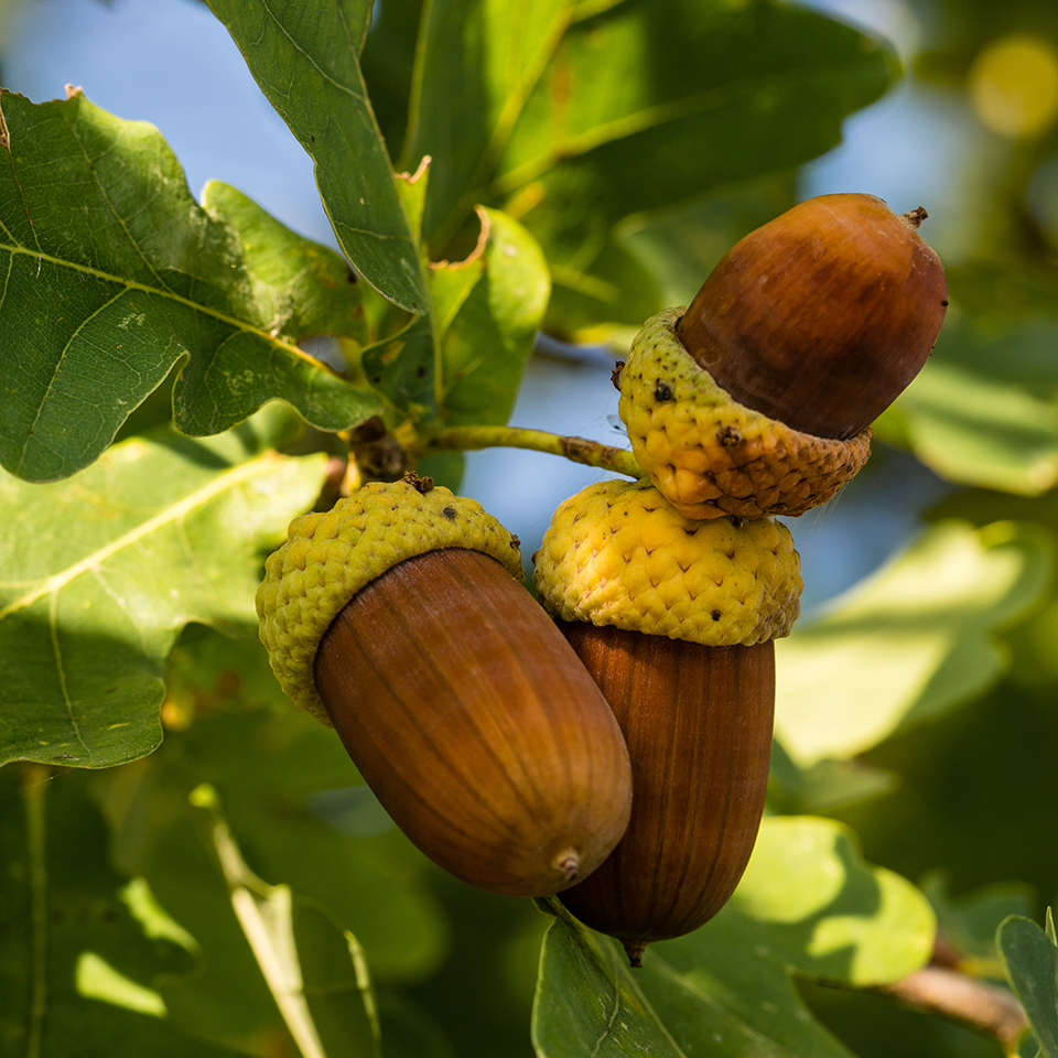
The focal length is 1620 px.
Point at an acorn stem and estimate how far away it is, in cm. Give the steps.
Pixel: (536, 444)
Edge pixels: (432, 438), (644, 471)
Apparent size = √((644 - 432)² + (471 - 438)²) = 215 px
Real size ≈ 1.6 cm
Distance = focal length · real size / apparent size = 1620 · 1.6 / 215 = 12.1 cm
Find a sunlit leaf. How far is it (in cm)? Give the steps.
Pixel: (490, 322)
Edge pixels: (468, 421), (510, 220)
Apparent size = √((510 - 468)² + (421 - 220)²) = 205 px
Real size ≈ 1.6 cm
Distance = focal length · real size / apparent size = 1620 · 1.6 / 205 = 12.6 cm
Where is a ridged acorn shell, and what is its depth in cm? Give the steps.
Pixel: (678, 777)
Edge pixels: (638, 962), (691, 645)
Apparent size = √((691 - 638)² + (962 - 645)²) = 321 px
Real size ≈ 2.1 cm
Distance = focal length · real size / apparent size = 1620 · 2.1 / 321 = 10.6 cm
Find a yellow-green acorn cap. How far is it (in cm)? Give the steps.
Pixel: (668, 569)
Edge pixels: (540, 547), (800, 593)
Apparent size = √((800 - 540)² + (593 - 547)²) = 264 px
Real size ≈ 1.8 cm
Distance = focal length · real size / apparent size = 1620 · 1.8 / 264 = 11.0 cm
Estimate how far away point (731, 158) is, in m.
0.16
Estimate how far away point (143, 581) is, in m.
0.13
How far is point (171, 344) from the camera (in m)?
0.11
